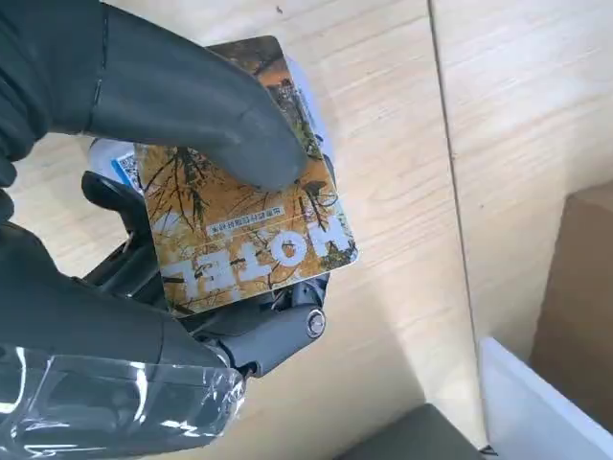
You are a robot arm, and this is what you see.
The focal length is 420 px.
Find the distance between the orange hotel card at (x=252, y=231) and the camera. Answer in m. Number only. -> 0.121
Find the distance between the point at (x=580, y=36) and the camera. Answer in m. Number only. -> 0.313
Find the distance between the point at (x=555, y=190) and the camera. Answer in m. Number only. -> 0.384
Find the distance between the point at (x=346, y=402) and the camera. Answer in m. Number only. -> 0.400
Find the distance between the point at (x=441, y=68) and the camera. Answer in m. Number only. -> 0.277
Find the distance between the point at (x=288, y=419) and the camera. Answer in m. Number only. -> 0.378
